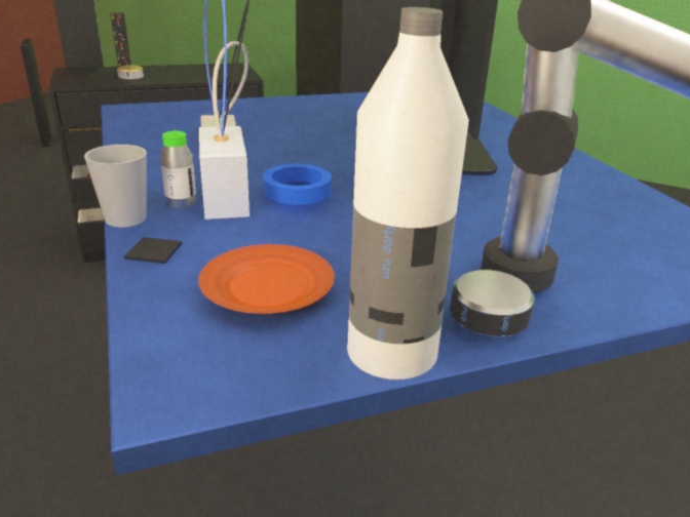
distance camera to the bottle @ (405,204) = 477 mm.
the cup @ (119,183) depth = 775 mm.
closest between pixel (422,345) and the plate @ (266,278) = Pixel (422,345).
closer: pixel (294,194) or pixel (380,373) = Pixel (380,373).
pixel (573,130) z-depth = 611 mm.
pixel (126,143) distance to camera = 1095 mm.
